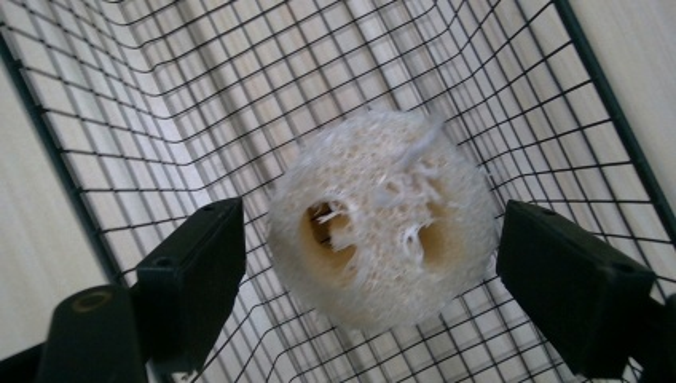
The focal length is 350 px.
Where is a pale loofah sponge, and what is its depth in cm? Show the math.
Pixel: (383, 236)
Endpoints: (289, 288), (464, 160)
Span in pixels = √((464 − 289)² + (288 − 160)²) = 217 px
Real span ≈ 5.8 cm
Distance from the camera = focal length × real span ÷ span in pixels = 350 × 5.8 ÷ 217 = 9.4 cm
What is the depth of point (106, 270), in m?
0.096
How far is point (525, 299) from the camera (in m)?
0.087
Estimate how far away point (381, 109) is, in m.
0.172
